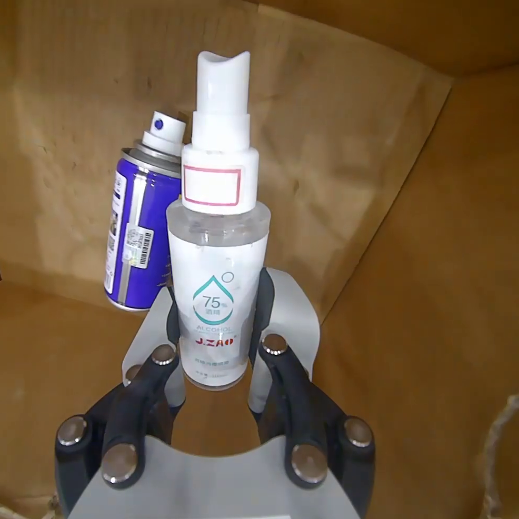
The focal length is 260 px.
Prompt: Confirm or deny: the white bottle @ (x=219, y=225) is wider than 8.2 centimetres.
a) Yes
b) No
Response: b

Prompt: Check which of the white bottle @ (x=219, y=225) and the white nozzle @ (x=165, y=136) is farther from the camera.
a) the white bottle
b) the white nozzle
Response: b

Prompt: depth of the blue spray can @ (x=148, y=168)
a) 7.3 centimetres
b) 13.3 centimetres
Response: b

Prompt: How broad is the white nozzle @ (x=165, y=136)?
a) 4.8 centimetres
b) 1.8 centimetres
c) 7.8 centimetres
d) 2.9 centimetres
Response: b

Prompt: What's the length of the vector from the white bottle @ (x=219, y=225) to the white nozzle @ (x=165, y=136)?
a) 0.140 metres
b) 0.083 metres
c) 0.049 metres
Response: b

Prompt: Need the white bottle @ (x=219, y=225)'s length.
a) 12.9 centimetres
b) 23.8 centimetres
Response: a

